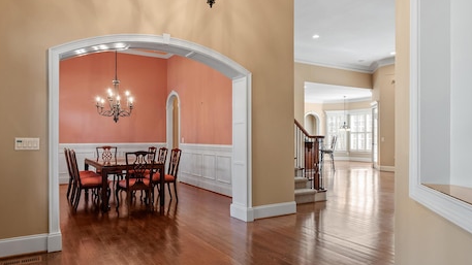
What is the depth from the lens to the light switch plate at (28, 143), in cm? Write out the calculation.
Edge pixels: (14, 144), (40, 144)
Real size across the view ≈ 27.6 cm
Size in the image = 40 − 14 = 26 px
Focal length ≈ 330 px
Distance = focal length × real size ÷ size in the image = 330 × 27.6 ÷ 26 = 350.3 cm
